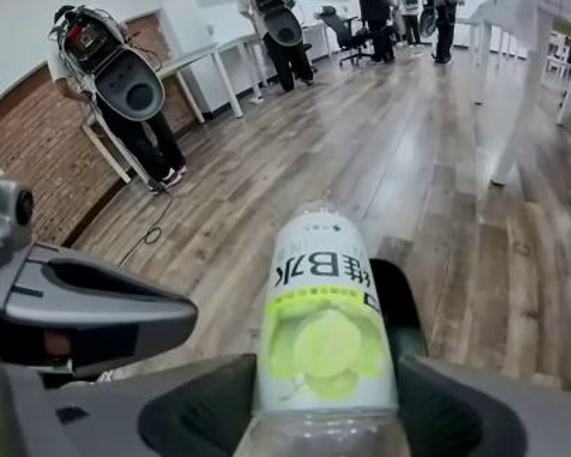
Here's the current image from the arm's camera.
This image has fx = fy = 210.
Prompt: does the point at (447, 278) sit closer to the lens than the plastic bottle near (313, 337) does
Response: no

Prompt: The point at (143, 191) from the plastic bottle near (313, 337), distance?
Response: roughly 203.0 centimeters

Prompt: Check the photo: how much farther is the point at (137, 205) than the point at (494, 274)?
Response: roughly 111.7 centimeters

Prompt: Which one is more distant from the lens: the point at (143, 191) or the point at (164, 308)?
Response: the point at (143, 191)

Prompt: What is the distance between the point at (494, 274) and the point at (164, 308), measured point to point?
Response: roughly 71.6 centimeters

